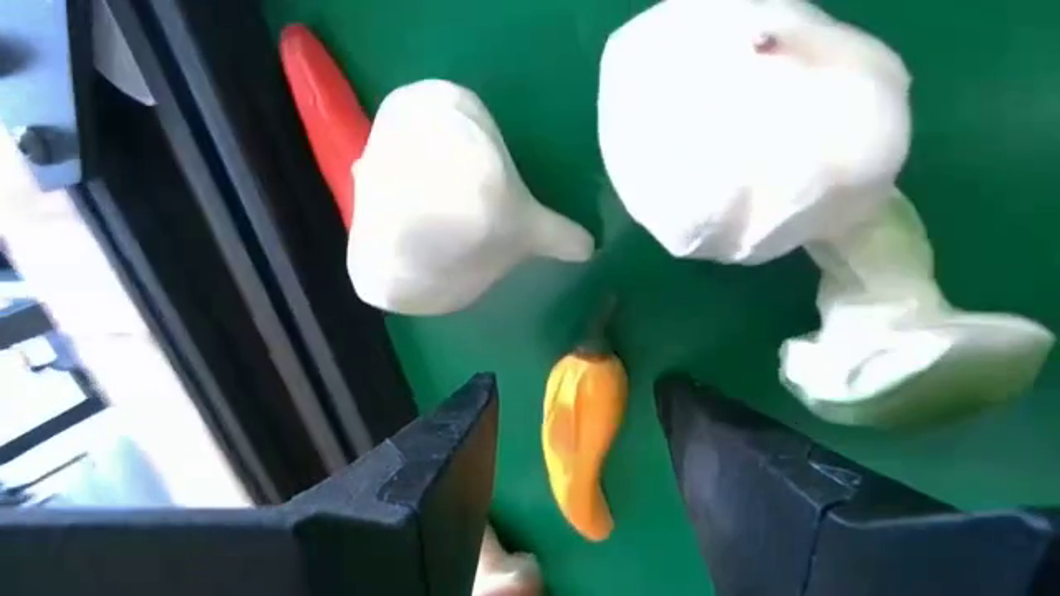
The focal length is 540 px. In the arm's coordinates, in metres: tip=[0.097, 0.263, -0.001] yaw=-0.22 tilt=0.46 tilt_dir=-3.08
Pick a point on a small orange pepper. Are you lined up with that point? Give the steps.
Small orange pepper: at (580, 444)
Where the gripper would land: (584, 397)
Gap right in the picture ≈ 0.000 m
Gap up in the picture ≈ -0.009 m
Picture right, in the arm's axes = (cos(yaw), sin(yaw)) = (cos(-0.22), sin(-0.22)) = (0.976, -0.218)
Picture up, in the arm's axes = (-sin(yaw), cos(yaw)) = (0.218, 0.976)
Move = gap right × picture right + gap up × picture up = 0.000 × (0.976, -0.218) + (-0.009) × (0.218, 0.976) = (-0.002, -0.009) m
Goal = tip + move = (0.097, 0.263) + (-0.002, -0.009) = (0.095, 0.254) m
Length of the move = √((-0.002)² + (-0.009)²) = 0.009 m
Lined up (within 0.02 m)? 0.009 < 0.02, so yes
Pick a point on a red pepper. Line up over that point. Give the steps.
Red pepper: at (323, 116)
Where the gripper would land: (584, 397)
Gap right in the picture ≈ -0.054 m
Gap up in the picture ≈ 0.053 m
Picture right, in the arm's axes = (cos(yaw), sin(yaw)) = (cos(-0.22), sin(-0.22)) = (0.976, -0.218)
Picture up, in the arm's axes = (-sin(yaw), cos(yaw)) = (0.218, 0.976)
Move = gap right × picture right + gap up × picture up = -0.054 × (0.976, -0.218) + 0.053 × (0.218, 0.976) = (-0.041, 0.064) m
Goal = tip + move = (0.097, 0.263) + (-0.041, 0.064) = (0.056, 0.327) m
Length of the move = √((-0.041)² + 0.064²) = 0.076 m
Lined up to begin with (within 0.02 m)? 0.076 ≥ 0.02, so no
